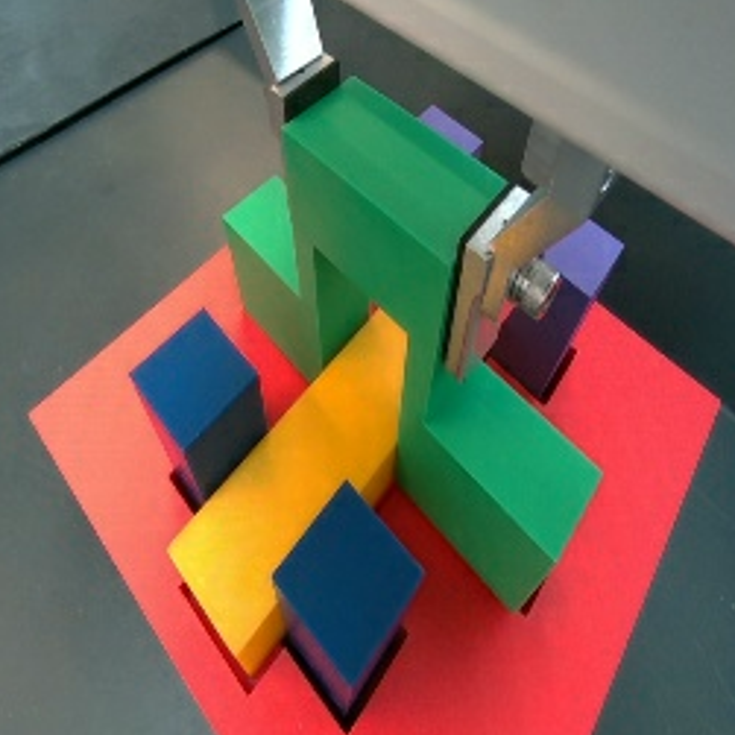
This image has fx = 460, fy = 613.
the surface at (469, 332) or the surface at (455, 411) nearer camera = the surface at (469, 332)
estimated 3D distance, the surface at (651, 414) to the surface at (86, 311) = 32.4 centimetres
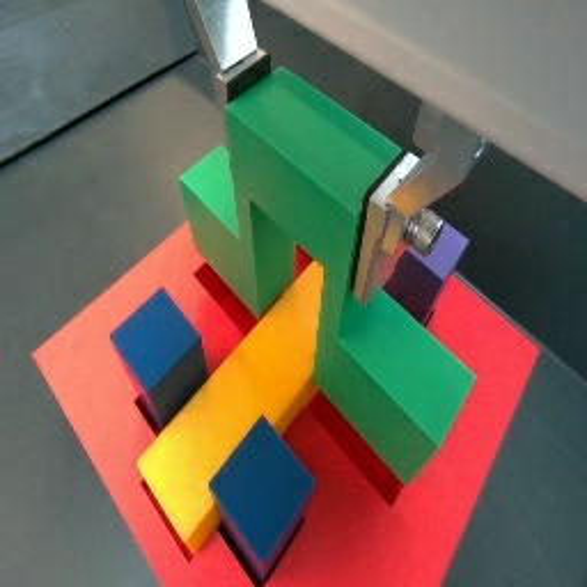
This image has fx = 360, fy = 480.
the surface at (274, 349) or the surface at (384, 326) nearer camera = the surface at (384, 326)
estimated 3D distance, the surface at (384, 326) to the surface at (526, 489) = 18.3 centimetres
